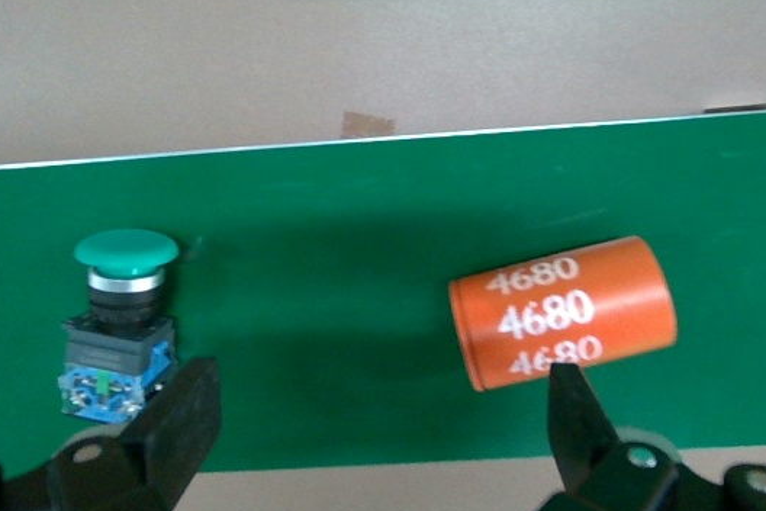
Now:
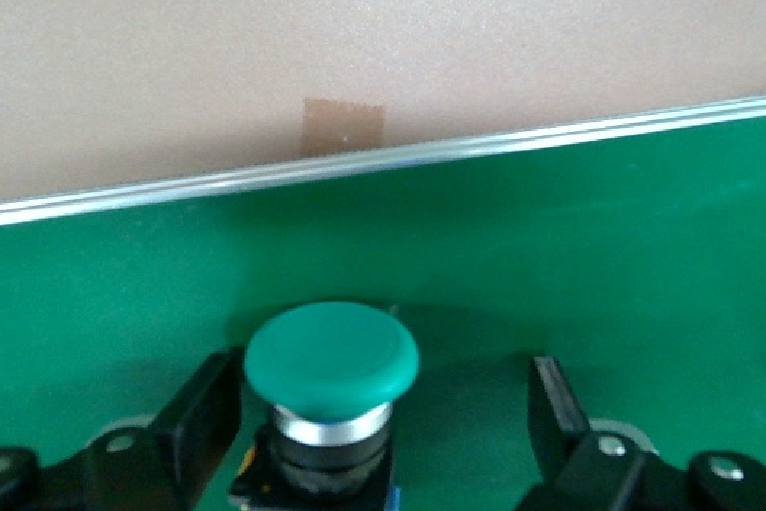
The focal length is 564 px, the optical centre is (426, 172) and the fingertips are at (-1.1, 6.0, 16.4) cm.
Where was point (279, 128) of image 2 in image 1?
[325, 129]
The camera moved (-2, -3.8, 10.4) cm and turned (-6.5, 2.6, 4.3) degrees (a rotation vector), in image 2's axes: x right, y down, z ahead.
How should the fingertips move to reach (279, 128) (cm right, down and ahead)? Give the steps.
Match in image 1: (325, 129)
Lens distortion: small
Without the rotation = (325, 129) rotated by (6.5, -2.6, -4.3) degrees = (291, 72)
Parallax in y = 72 - 128 = -56 px
Pixels from centre = 72 - 172 = -100 px
Depth = (focal length × move down - pixels from centre × move ahead) / parallax = (564 × (-3.8) - (-100) × 10.4) / (-56) = (-2143.2 - (-1040)) / (-56) = -1103.2 / (-56) = 19.7 cm
Right of the camera = (x - centre x) × depth / focal length = (279 - 426) × 19.7 / 564 = -5.1 cm
Down from the camera = (y - centre y) × depth / focal length = (128 - 172) × 19.7 / 564 = -1.5 cm
Offset = (right, down, depth) - fingertips = (-5.1, -1.5, 19.7) - (-1.1, 6.0, 16.4) = (-4.0, -7.5, 3.3) cm
Between the fingers? no
